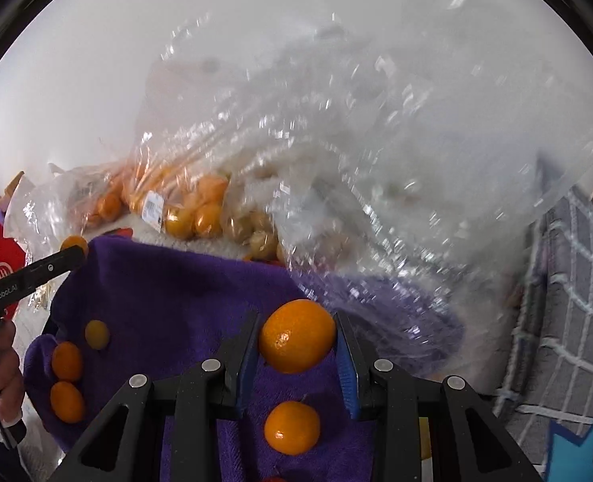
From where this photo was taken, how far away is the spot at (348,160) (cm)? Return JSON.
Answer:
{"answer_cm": 15.5}
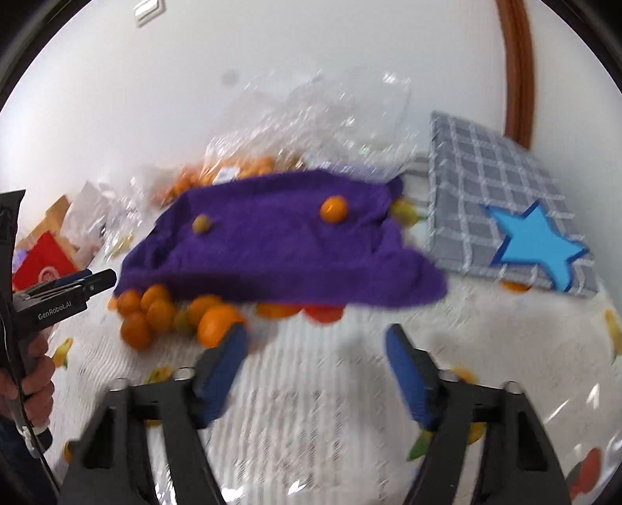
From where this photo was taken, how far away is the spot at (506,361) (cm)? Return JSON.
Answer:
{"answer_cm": 13.2}
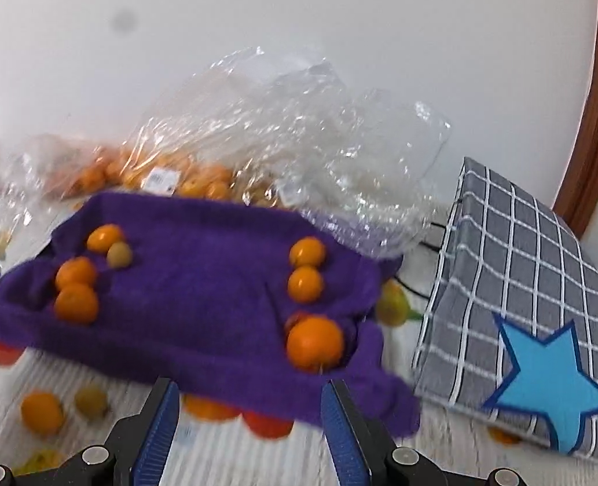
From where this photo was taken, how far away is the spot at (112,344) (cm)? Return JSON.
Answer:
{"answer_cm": 22.4}
